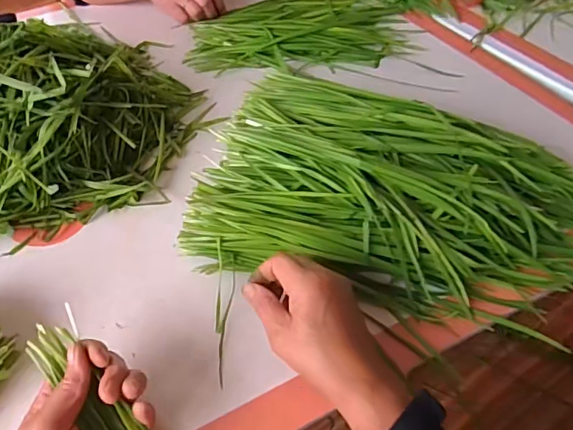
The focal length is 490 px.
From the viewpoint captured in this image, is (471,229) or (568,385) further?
(568,385)

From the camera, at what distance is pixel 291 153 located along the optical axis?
498mm

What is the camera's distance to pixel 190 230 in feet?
1.530

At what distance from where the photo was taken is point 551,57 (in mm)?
742

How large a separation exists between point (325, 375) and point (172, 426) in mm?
123

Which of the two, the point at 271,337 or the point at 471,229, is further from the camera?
the point at 471,229

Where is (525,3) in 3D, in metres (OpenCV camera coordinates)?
(0.366, -0.332, 0.820)

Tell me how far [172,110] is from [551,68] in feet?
1.705

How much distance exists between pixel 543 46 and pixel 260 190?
0.517m

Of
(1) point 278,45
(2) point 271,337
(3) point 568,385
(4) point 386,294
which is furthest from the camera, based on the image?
(3) point 568,385

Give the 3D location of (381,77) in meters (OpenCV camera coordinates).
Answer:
(0.129, -0.194, 0.710)

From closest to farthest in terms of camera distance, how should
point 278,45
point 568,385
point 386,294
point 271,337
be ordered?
point 271,337 < point 386,294 < point 278,45 < point 568,385

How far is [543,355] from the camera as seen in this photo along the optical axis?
3.996ft

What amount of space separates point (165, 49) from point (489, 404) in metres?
0.979

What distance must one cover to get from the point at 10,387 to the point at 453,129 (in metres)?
0.466

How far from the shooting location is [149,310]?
0.440m

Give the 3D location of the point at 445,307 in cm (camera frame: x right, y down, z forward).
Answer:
(13.5, 7.9, 46.2)

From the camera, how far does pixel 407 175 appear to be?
49.0cm

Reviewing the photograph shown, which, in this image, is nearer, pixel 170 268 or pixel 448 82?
pixel 170 268

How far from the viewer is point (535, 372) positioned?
1.227 metres

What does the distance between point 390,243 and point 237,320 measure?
15.2 cm

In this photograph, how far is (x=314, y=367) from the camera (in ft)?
1.200

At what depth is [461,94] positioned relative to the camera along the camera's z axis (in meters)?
0.701
